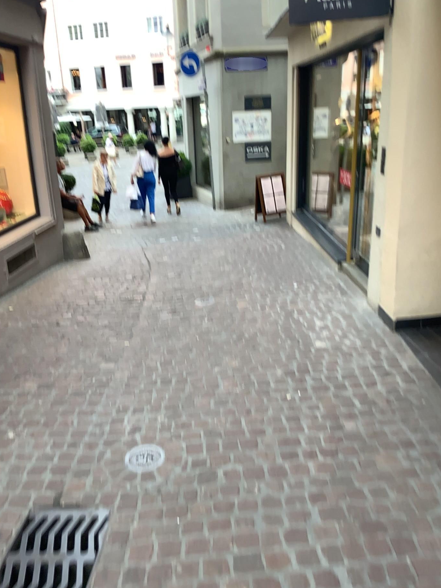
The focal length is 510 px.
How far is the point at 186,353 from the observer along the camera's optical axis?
12.6 feet

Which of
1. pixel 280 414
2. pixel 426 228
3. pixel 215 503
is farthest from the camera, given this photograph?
pixel 426 228

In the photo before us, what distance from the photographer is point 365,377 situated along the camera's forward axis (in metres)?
3.31

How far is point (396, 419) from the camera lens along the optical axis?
2.82m

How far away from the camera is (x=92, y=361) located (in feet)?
12.4

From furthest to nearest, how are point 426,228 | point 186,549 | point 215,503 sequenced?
point 426,228 → point 215,503 → point 186,549

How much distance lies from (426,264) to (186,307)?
2186 millimetres

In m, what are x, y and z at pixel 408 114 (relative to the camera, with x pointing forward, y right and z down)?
(3.50, 1.29, -1.23)

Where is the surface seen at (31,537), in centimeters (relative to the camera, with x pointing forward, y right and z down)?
(212, -77, 100)

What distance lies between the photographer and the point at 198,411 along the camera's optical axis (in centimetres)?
299

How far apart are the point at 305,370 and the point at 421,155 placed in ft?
5.57

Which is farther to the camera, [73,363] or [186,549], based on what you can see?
[73,363]

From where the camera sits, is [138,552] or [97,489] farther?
[97,489]

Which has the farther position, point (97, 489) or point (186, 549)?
point (97, 489)

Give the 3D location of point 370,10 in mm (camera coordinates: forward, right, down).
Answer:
(3692, 1089, -2059)

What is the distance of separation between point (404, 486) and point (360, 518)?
299 millimetres

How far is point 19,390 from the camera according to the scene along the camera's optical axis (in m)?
3.34

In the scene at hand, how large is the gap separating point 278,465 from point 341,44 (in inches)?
132

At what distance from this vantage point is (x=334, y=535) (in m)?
2.02

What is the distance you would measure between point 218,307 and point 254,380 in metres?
1.59

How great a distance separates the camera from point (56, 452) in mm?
2663

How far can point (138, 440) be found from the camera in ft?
8.99

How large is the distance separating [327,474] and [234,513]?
487 mm
